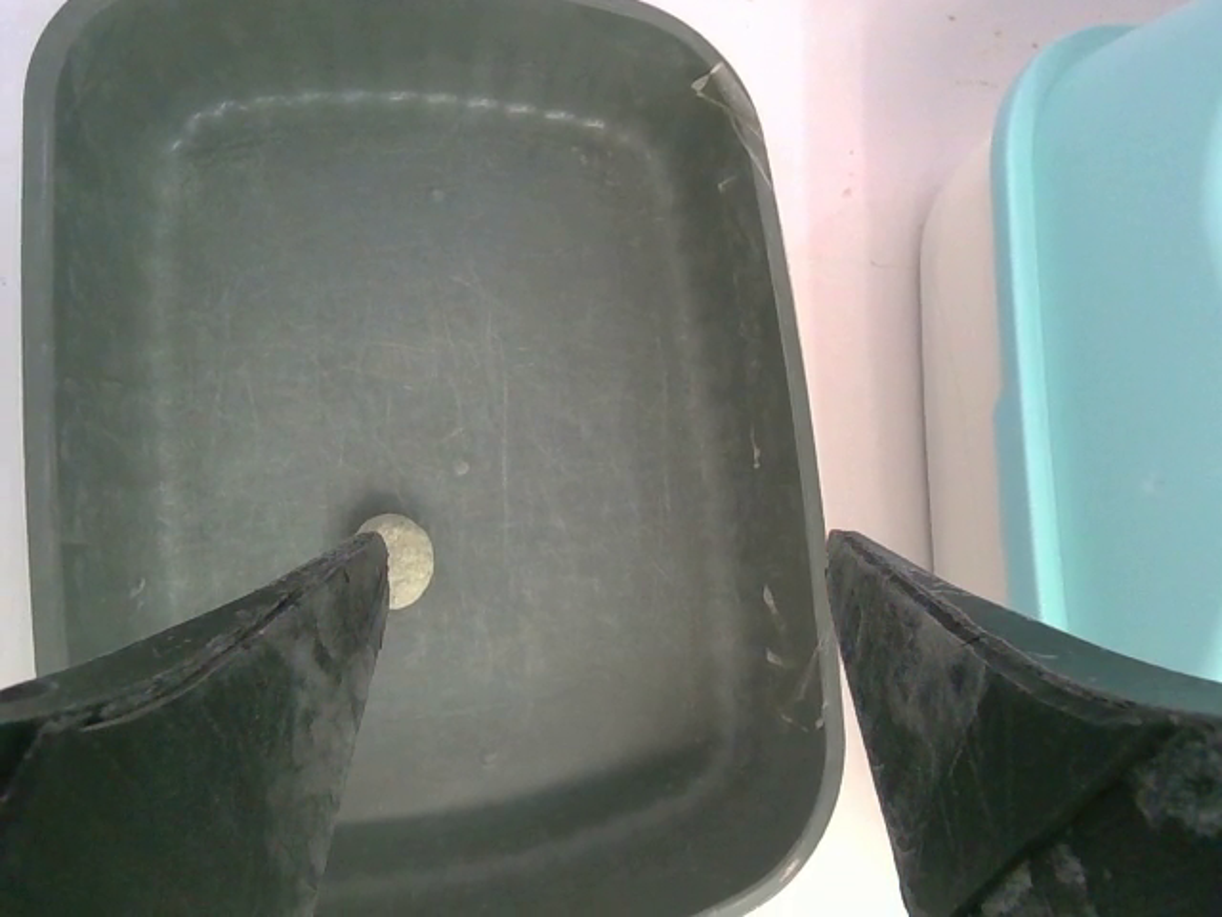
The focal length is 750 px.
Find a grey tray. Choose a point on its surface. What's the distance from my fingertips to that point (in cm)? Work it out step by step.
Where the fingertips would meet: pixel (605, 552), depth ≈ 14.9 cm
Grey tray: pixel (434, 262), depth ≈ 31.5 cm
Forward = object depth - fingertip depth = 31.5 - 14.9 = 16.6 cm
Right of the fingertips ≈ -7.5 cm
Down from the fingertips ≈ -10.2 cm
Total distance = √(forward² + right² + down²) = √(16.6² + (-7.5)² + (-10.2)²) = 20.9 cm
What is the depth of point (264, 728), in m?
0.098
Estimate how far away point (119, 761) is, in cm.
7.0
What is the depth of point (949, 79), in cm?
41.2
